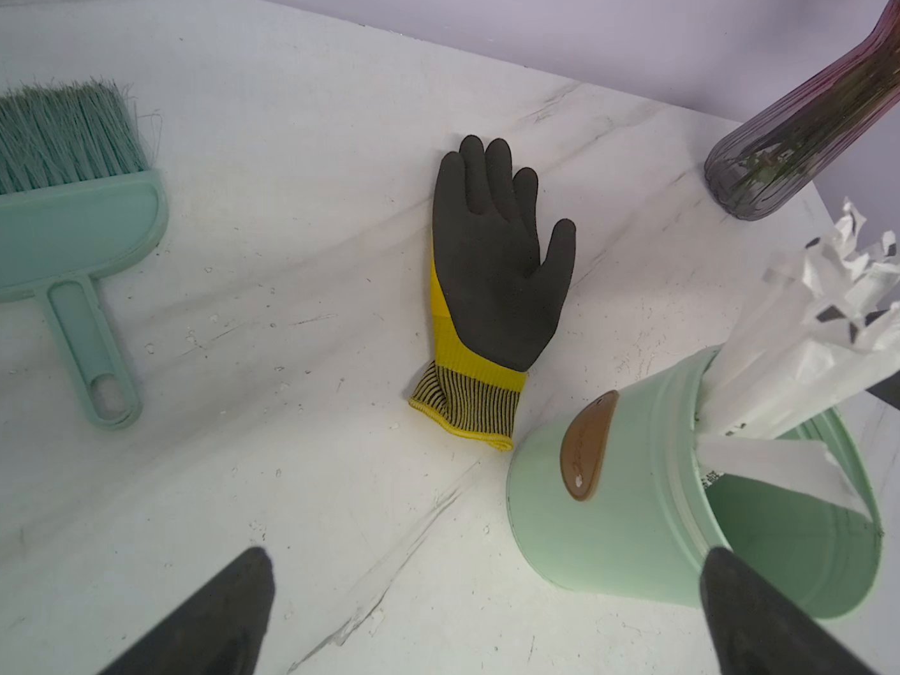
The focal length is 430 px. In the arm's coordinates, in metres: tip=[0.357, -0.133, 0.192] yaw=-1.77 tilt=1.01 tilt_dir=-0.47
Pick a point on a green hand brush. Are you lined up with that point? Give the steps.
Green hand brush: pixel (27, 200)
Where the gripper would land if it went straight down: (369, 570)
Error right in the image ≈ -0.200 m
Error up in the image ≈ 0.162 m
Image right, in the arm's axes = (cos(yaw), sin(yaw)) = (cos(-1.77), sin(-1.77)) = (-0.198, -0.980)
Image up, in the arm's axes = (-sin(yaw), cos(yaw)) = (0.980, -0.198)
Move = error right × image right + error up × image up = -0.200 × (-0.198, -0.980) + 0.162 × (0.980, -0.198) = (0.198, 0.164) m
Target = tip + move = (0.357, -0.133) + (0.198, 0.164) = (0.555, 0.031) m
Distance to move = √(0.198² + 0.164²) = 0.257 m
Lined up (within 0.02 m)? 0.257 ≥ 0.02, so no
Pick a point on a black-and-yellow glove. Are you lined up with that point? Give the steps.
Black-and-yellow glove: pixel (495, 293)
Where the gripper would land if it went straight down: (369, 570)
Error right in the image ≈ 0.067 m
Error up in the image ≈ 0.170 m
Image right, in the arm's axes = (cos(yaw), sin(yaw)) = (cos(-1.77), sin(-1.77)) = (-0.198, -0.980)
Image up, in the arm's axes = (-sin(yaw), cos(yaw)) = (0.980, -0.198)
Move = error right × image right + error up × image up = 0.067 × (-0.198, -0.980) + 0.170 × (0.980, -0.198) = (0.153, -0.099) m
Target = tip + move = (0.357, -0.133) + (0.153, -0.099) = (0.510, -0.232) m
Distance to move = √(0.153² + (-0.099)²) = 0.182 m
Lined up (within 0.02 m)? 0.182 ≥ 0.02, so no
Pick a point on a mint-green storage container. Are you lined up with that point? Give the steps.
Mint-green storage container: pixel (627, 543)
Where the gripper would land if it went straight down: (369, 570)
Error right in the image ≈ 0.094 m
Error up in the image ≈ 0.010 m
Image right, in the arm's axes = (cos(yaw), sin(yaw)) = (cos(-1.77), sin(-1.77)) = (-0.198, -0.980)
Image up, in the arm's axes = (-sin(yaw), cos(yaw)) = (0.980, -0.198)
Move = error right × image right + error up × image up = 0.094 × (-0.198, -0.980) + 0.010 × (0.980, -0.198) = (-0.009, -0.094) m
Target = tip + move = (0.357, -0.133) + (-0.009, -0.094) = (0.348, -0.227) m
Distance to move = √((-0.009)² + (-0.094)²) = 0.094 m
Lined up (within 0.02 m)? 0.094 ≥ 0.02, so no
